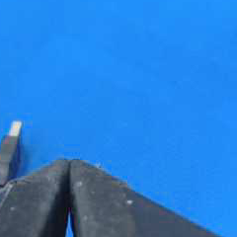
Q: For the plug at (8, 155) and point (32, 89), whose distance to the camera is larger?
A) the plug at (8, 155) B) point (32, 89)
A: B)
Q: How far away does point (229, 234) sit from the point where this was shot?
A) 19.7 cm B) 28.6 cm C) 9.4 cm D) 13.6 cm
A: B)
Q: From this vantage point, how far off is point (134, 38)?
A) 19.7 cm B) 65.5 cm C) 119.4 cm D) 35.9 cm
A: D)
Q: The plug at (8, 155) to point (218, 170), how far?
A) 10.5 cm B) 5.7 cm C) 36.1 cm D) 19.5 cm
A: A)
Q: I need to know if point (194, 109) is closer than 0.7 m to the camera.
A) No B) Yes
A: B)
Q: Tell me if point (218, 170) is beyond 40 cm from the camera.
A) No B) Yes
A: A)
